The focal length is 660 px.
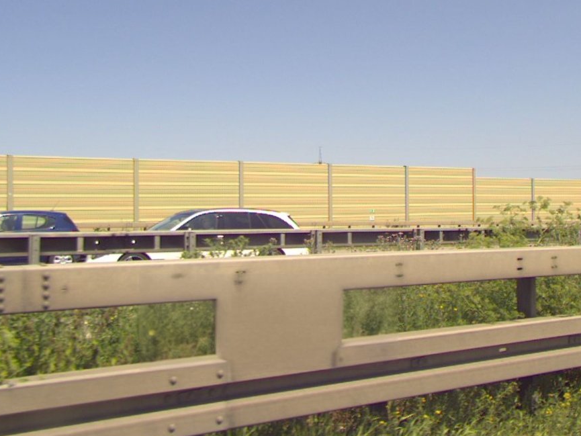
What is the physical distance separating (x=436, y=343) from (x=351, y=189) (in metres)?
30.6

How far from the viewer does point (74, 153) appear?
2676 centimetres

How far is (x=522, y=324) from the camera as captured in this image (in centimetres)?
399

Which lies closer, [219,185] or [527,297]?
[527,297]

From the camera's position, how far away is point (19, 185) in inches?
1013

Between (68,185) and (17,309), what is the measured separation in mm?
25249

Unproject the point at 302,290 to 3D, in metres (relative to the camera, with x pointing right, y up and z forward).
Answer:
(0.06, -0.36, 3.41)

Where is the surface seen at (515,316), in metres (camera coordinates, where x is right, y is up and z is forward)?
(1.59, -0.67, 4.72)

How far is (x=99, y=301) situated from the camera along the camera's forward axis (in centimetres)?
289

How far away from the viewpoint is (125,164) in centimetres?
2786

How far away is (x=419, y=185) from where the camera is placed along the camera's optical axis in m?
36.4

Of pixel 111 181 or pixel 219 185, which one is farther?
pixel 219 185

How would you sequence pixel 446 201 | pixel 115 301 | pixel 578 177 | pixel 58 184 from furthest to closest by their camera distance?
pixel 578 177 > pixel 446 201 > pixel 58 184 > pixel 115 301

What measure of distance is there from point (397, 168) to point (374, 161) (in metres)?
1.63

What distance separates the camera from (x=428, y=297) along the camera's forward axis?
4998mm

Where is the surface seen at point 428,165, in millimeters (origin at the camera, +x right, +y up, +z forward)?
(7708, 2834, 36773)

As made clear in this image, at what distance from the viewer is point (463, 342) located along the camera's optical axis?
12.2ft

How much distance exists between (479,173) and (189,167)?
18.2 meters

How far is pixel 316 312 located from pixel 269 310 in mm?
1104

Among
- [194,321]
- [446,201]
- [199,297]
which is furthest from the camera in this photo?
[446,201]

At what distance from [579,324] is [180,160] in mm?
25898

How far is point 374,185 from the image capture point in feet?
114
